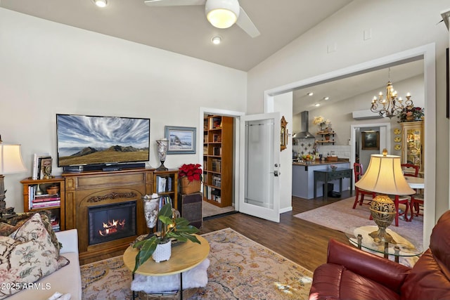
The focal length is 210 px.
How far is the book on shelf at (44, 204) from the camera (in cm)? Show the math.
Endpoints: (32, 205), (60, 203)
Real size ≈ 33.3 cm
Size in the image = √((60 − 32)² + (205 − 203)²) = 28 px
Distance from the camera = focal length × real size / size in the image = 210 × 33.3 / 28 = 249.7 cm
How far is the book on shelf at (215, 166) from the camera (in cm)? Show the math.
Endpoints: (216, 158), (216, 171)
Real size ≈ 32.2 cm
Size in the image = 171 − 158 = 13 px
Distance from the camera = focal length × real size / size in the image = 210 × 32.2 / 13 = 520.2 cm
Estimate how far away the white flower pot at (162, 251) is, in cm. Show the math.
Endpoints: (170, 240), (155, 262)
Real size ≈ 21.0 cm
Size in the image = √((170 − 155)² + (262 − 240)²) = 27 px
Distance from the camera = focal length × real size / size in the image = 210 × 21.0 / 27 = 163.3 cm
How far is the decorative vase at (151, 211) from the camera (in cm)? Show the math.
Endpoints: (151, 194), (153, 228)
Real size ≈ 34.3 cm
Size in the image = √((153 − 151)² + (228 − 194)²) = 34 px
Distance from the camera = focal length × real size / size in the image = 210 × 34.3 / 34 = 211.9 cm
